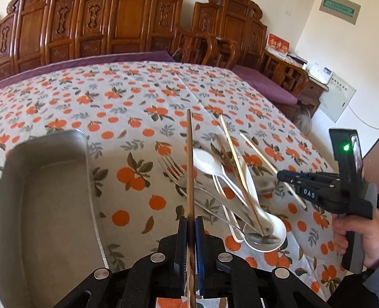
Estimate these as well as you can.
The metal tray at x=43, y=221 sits 15.5 cm from the camera.
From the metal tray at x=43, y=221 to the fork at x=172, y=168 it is 19.3 cm.
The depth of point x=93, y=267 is 13.9 cm.
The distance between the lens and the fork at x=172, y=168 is 26.2 cm.
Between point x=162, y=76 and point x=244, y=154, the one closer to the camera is point x=244, y=154.
